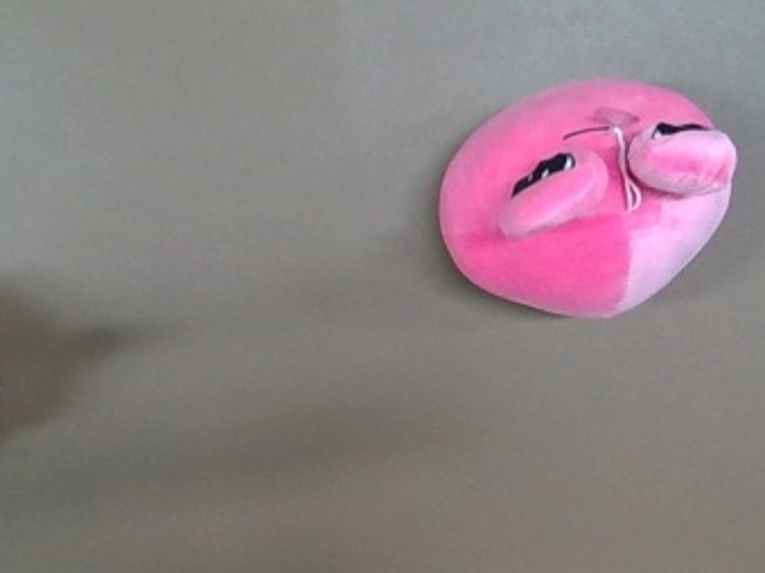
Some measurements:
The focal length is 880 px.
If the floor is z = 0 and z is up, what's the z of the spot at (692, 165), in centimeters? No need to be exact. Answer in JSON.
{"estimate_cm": 19}
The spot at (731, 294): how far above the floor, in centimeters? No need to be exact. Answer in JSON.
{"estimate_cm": 0}
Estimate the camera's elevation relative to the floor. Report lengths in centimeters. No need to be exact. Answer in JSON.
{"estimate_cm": 66}
